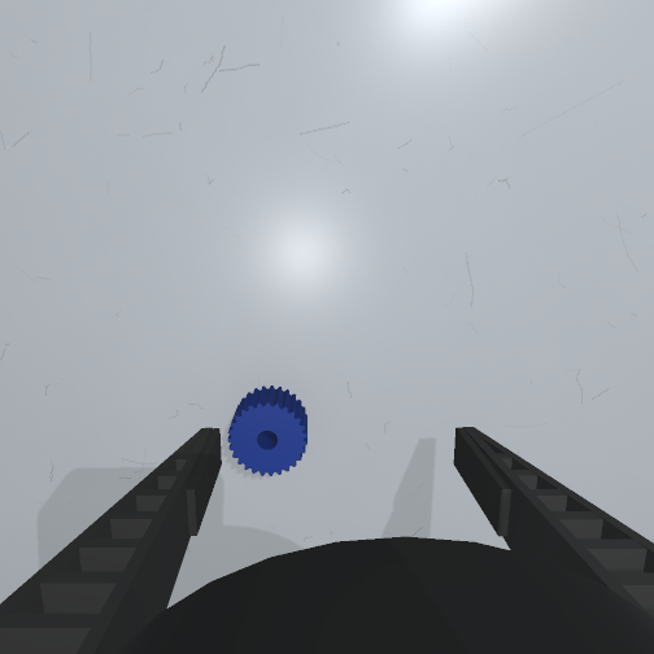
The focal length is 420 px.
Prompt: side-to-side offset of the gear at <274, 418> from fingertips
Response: left 2.1cm

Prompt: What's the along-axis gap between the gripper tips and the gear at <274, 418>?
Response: 0.6cm

